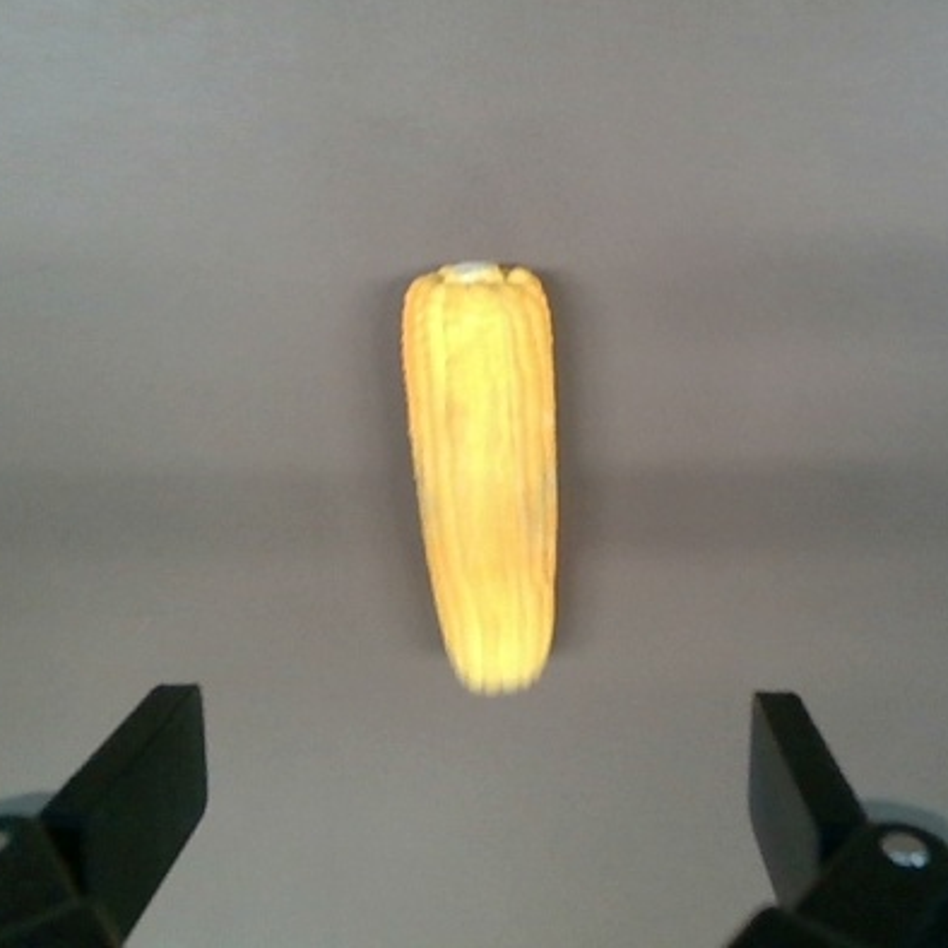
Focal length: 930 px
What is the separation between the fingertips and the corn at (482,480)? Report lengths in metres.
0.149 metres
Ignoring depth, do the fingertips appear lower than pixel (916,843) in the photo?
no
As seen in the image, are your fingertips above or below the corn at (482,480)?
below
